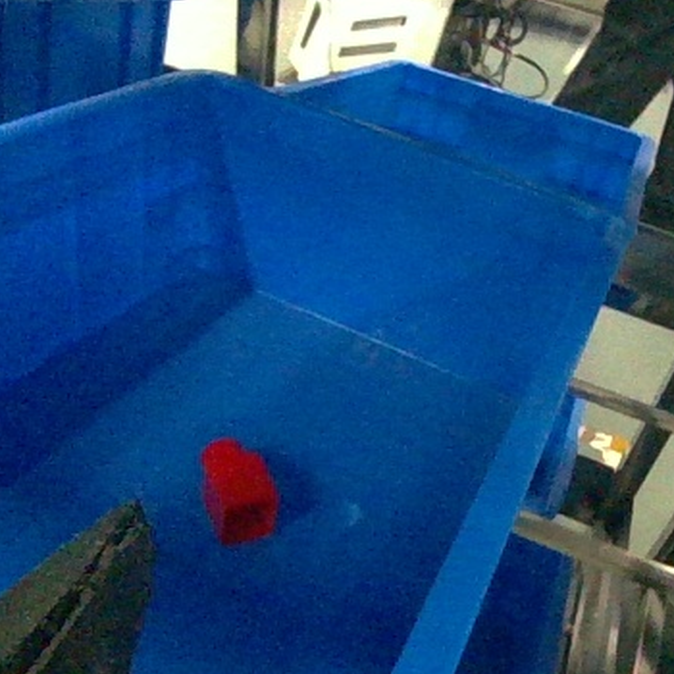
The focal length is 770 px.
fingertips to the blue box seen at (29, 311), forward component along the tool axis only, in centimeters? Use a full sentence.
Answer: In the gripper's forward direction, the gap from the tips to the blue box seen at (29, 311) measures 34.2 cm.
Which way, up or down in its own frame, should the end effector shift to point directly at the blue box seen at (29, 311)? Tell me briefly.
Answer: It's down in the gripper's frame.
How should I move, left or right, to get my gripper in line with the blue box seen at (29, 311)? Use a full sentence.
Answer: With the gripper as reference, the blue box seen at (29, 311) sits to the left.
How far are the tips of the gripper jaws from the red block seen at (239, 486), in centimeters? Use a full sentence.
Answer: From the end effector fingertips to the red block seen at (239, 486) it is 33.8 cm.
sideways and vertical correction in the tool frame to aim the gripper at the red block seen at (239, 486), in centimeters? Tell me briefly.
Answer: Go 10.0 cm left and 20.2 cm down.
